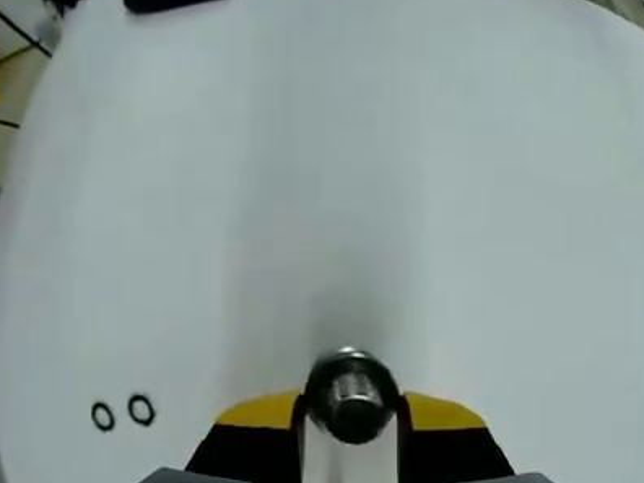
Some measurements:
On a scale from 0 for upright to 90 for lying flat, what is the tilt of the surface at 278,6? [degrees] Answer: 90
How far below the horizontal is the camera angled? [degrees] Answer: 77
